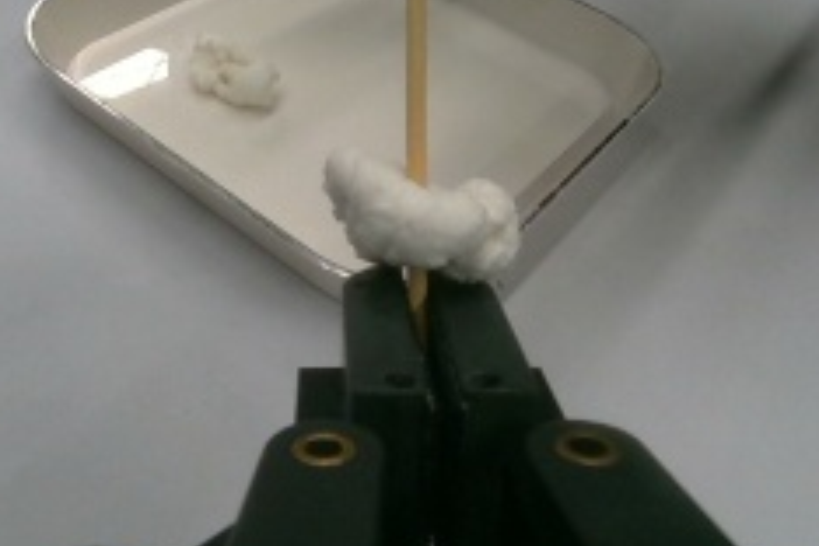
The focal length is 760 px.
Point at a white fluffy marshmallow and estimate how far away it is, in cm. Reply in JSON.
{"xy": [418, 225], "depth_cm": 7.7}
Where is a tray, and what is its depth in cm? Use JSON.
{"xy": [547, 75], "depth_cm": 25.2}
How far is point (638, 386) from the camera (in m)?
0.179
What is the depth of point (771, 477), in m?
0.167
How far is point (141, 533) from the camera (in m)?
0.143
